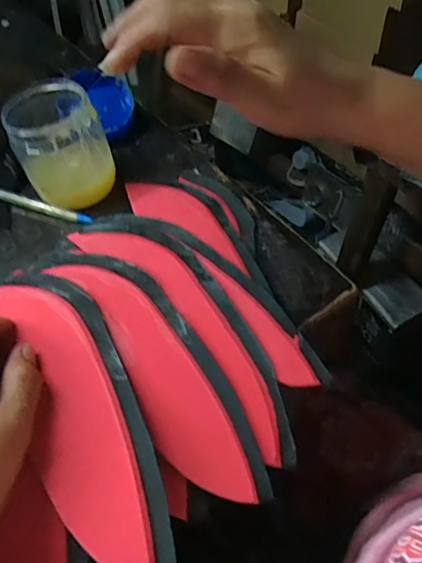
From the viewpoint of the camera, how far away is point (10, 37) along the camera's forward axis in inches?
25.36

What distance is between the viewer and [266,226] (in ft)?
1.29

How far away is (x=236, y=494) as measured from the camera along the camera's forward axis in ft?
0.87

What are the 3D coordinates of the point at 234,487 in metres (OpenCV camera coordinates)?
(0.013, 0.116, 0.266)

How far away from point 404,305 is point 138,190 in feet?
2.01

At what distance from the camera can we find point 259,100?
0.25m

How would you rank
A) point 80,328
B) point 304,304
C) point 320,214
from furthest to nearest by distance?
point 320,214 > point 304,304 > point 80,328

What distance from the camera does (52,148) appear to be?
1.222 ft

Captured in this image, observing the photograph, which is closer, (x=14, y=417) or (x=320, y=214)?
(x=14, y=417)

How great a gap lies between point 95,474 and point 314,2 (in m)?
0.90

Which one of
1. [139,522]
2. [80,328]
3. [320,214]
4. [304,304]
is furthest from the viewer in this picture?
[320,214]

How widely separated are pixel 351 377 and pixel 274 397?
79.0 centimetres

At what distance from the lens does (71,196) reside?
1.356 ft

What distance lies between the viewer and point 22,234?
41.0cm

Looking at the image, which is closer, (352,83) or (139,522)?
(139,522)

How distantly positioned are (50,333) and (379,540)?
0.827 ft

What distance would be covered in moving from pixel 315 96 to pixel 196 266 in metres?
0.14

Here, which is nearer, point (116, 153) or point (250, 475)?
point (250, 475)

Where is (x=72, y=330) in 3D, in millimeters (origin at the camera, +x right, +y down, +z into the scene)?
(-87, 31, 297)

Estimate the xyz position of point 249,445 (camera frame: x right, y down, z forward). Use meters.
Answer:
(0.023, 0.098, 0.280)

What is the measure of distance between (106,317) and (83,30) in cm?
210.5

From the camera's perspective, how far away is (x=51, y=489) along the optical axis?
0.24 m

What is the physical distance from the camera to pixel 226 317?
319 mm
